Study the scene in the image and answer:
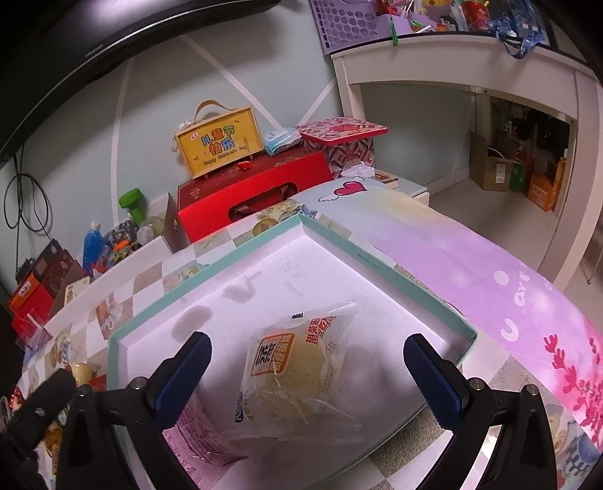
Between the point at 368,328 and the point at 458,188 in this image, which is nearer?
the point at 368,328

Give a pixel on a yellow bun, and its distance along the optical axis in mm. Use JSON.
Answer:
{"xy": [294, 369], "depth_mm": 115}

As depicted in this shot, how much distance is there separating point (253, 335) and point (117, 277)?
12.71 inches

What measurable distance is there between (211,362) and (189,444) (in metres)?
0.093

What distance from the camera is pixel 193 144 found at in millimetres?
457

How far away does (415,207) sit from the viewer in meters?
0.294

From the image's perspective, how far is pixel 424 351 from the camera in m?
0.086

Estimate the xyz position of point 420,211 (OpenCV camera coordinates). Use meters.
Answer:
(0.158, -0.075, 0.285)

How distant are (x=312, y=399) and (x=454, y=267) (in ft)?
0.615

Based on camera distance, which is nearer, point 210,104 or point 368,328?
point 368,328

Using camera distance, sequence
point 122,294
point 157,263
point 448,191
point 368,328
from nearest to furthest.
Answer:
1. point 368,328
2. point 122,294
3. point 157,263
4. point 448,191

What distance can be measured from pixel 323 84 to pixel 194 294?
741 millimetres

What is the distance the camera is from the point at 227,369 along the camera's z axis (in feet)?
0.597

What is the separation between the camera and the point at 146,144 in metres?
0.463

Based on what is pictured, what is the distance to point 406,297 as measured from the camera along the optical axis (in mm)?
176

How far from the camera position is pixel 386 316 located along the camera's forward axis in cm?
18.3

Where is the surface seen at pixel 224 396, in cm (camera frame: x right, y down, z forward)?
(-6.7, 10.9, 16.3)

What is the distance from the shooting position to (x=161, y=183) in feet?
1.783
